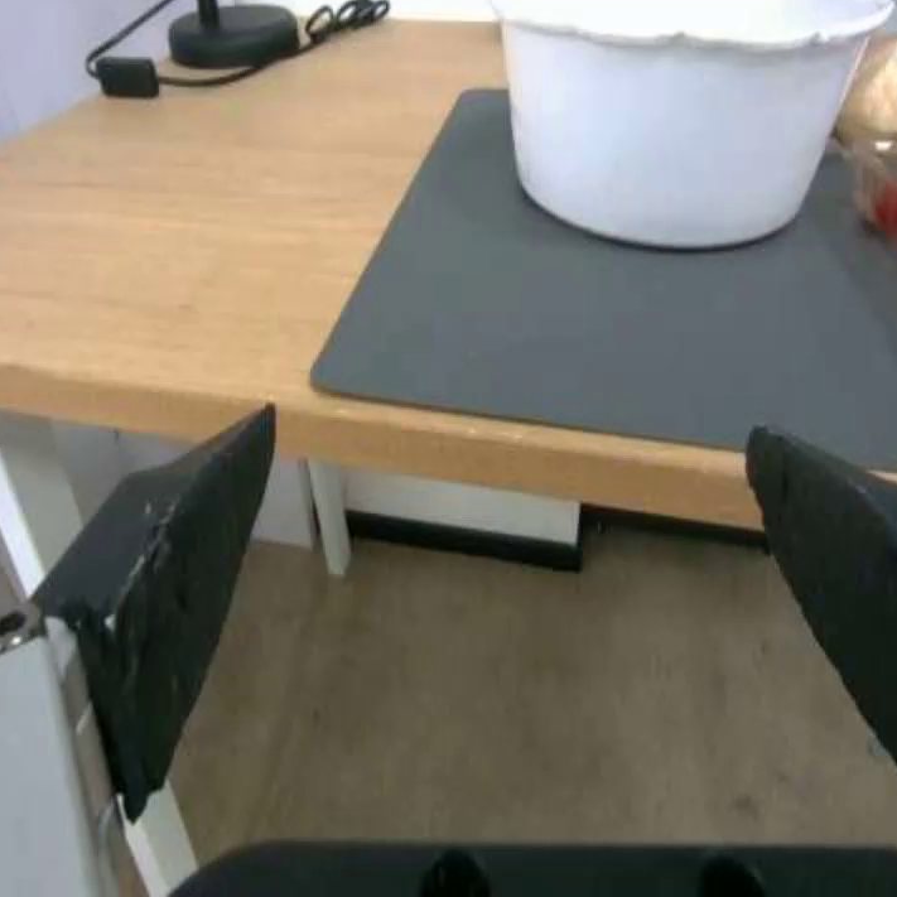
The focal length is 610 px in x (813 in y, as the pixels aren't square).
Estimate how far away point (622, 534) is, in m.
1.301
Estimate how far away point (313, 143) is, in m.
0.488
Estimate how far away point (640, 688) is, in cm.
107.1
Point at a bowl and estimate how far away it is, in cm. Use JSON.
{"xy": [684, 115], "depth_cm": 30.8}
